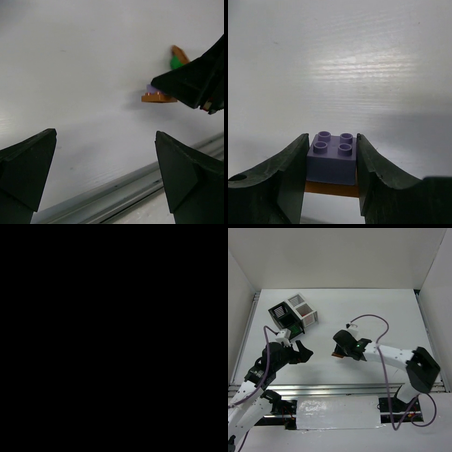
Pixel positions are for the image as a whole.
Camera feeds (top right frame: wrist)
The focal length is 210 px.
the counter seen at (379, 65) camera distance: 21.8 cm.
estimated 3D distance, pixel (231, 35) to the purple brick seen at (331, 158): 25.0 cm.
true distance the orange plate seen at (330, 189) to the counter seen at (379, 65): 13.4 cm.
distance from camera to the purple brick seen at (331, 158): 13.0 cm.
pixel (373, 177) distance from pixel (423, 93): 15.1 cm.
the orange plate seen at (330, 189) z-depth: 13.7 cm.
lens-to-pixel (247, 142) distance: 31.5 cm.
